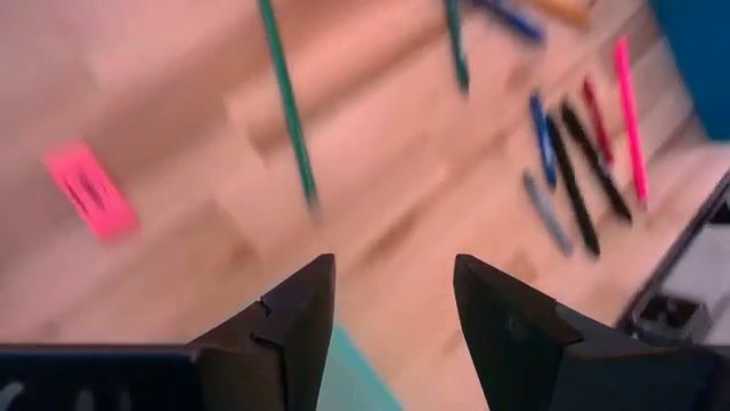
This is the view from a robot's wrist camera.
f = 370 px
### To centre the pink eraser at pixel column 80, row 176 in the frame, would a right or left pan of the camera help?
Left.

### If I push the pink eraser from its left side, will it move away from the centre or toward the centre of the photo?
Toward the centre.

